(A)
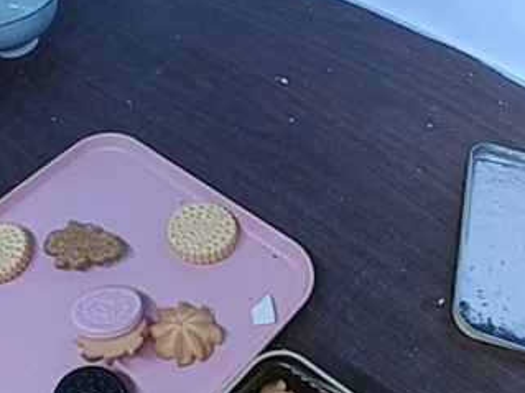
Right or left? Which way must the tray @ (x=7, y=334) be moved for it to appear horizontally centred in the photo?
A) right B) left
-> A
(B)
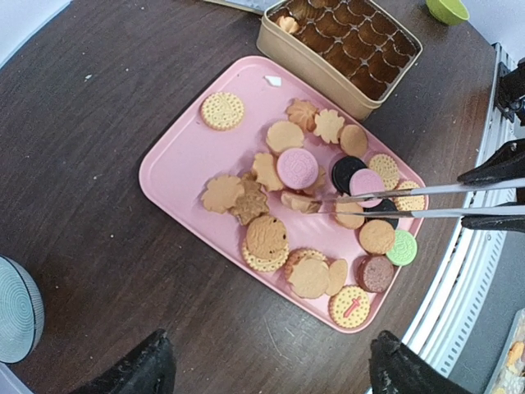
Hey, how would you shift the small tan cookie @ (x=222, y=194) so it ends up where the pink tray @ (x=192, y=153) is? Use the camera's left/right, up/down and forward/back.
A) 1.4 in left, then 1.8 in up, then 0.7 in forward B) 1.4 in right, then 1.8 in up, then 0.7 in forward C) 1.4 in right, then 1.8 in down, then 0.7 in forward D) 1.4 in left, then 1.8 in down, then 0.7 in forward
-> A
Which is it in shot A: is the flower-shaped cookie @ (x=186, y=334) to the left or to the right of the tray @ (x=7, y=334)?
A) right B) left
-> A
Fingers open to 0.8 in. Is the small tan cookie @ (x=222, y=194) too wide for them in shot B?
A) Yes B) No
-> A
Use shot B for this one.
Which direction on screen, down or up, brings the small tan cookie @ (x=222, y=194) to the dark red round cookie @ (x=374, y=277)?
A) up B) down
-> B
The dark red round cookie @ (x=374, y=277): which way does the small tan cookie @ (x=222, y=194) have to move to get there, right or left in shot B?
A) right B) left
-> A
